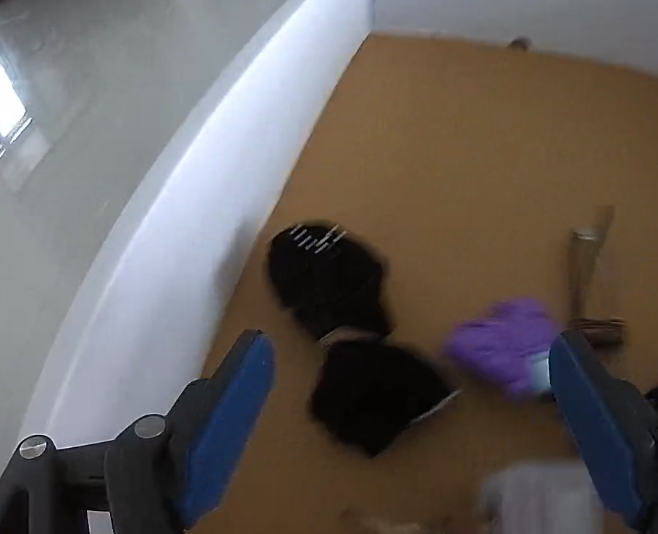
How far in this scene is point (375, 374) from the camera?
19.2 centimetres

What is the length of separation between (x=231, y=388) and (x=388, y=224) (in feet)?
0.648

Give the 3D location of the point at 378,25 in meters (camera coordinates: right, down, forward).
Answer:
(0.042, -0.235, 0.390)

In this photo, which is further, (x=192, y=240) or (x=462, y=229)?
(x=462, y=229)

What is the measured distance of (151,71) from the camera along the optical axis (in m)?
1.625

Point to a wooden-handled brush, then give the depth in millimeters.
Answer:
[588,268], 230 millimeters

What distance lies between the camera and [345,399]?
0.636 feet

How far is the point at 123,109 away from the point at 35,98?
78.8 centimetres

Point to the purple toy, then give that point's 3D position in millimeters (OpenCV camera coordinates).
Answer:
(505,348), at (84, 41, 203)

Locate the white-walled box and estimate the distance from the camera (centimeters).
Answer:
(179, 181), 20.1 centimeters

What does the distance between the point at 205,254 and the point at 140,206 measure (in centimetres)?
5.7

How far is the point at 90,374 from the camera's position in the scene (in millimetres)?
153

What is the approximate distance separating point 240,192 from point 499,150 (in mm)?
178

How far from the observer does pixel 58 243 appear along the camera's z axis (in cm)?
123.4

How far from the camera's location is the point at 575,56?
13.12 inches

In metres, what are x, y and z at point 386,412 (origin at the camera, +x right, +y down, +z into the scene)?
(0.024, 0.065, 0.191)

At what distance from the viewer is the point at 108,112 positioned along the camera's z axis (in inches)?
60.65

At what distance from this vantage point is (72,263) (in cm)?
117.6

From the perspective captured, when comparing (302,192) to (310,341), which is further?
(302,192)
